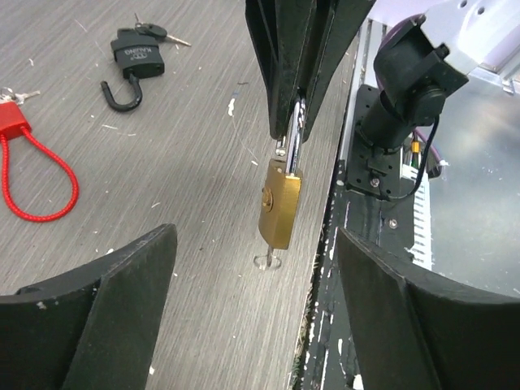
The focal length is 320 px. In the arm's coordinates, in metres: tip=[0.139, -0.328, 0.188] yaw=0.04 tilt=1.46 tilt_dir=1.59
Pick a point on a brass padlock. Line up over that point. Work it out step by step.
Brass padlock: pixel (280, 192)
Going straight down, the gripper lands at: (220, 314)
Gap right in the image ≈ 0.011 m
Gap up in the image ≈ 0.021 m
Image right, in the arm's axes = (cos(yaw), sin(yaw)) = (cos(0.04), sin(0.04)) = (0.999, 0.040)
Image up, in the arm's axes = (-sin(yaw), cos(yaw)) = (-0.040, 0.999)
Move = gap right × image right + gap up × image up = 0.011 × (0.999, 0.040) + 0.021 × (-0.040, 0.999) = (0.010, 0.021) m
Target = tip + move = (0.139, -0.328) + (0.010, 0.021) = (0.149, -0.307) m
Length of the move = √(0.010² + 0.021²) = 0.023 m
Lined up before moving (within 0.02 m)? 0.023 ≥ 0.02, so no
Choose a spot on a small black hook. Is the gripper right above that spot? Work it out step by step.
Small black hook: pixel (131, 106)
Going straight down, the gripper lands at: (220, 314)
Gap right in the image ≈ -0.124 m
Gap up in the image ≈ 0.222 m
Image right, in the arm's axes = (cos(yaw), sin(yaw)) = (cos(0.04), sin(0.04)) = (0.999, 0.040)
Image up, in the arm's axes = (-sin(yaw), cos(yaw)) = (-0.040, 0.999)
Move = gap right × image right + gap up × image up = -0.124 × (0.999, 0.040) + 0.222 × (-0.040, 0.999) = (-0.133, 0.217) m
Target = tip + move = (0.139, -0.328) + (-0.133, 0.217) = (0.006, -0.111) m
Length of the move = √((-0.133)² + 0.217²) = 0.255 m
Lined up (within 0.02 m)? 0.255 ≥ 0.02, so no
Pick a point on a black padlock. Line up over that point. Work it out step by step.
Black padlock: pixel (138, 57)
Going straight down, the gripper lands at: (220, 314)
Gap right in the image ≈ -0.129 m
Gap up in the image ≈ 0.288 m
Image right, in the arm's axes = (cos(yaw), sin(yaw)) = (cos(0.04), sin(0.04)) = (0.999, 0.040)
Image up, in the arm's axes = (-sin(yaw), cos(yaw)) = (-0.040, 0.999)
Move = gap right × image right + gap up × image up = -0.129 × (0.999, 0.040) + 0.288 × (-0.040, 0.999) = (-0.140, 0.283) m
Target = tip + move = (0.139, -0.328) + (-0.140, 0.283) = (-0.001, -0.045) m
Length of the move = √((-0.140)² + 0.283²) = 0.316 m
Lined up before moving (within 0.02 m)? 0.316 ≥ 0.02, so no
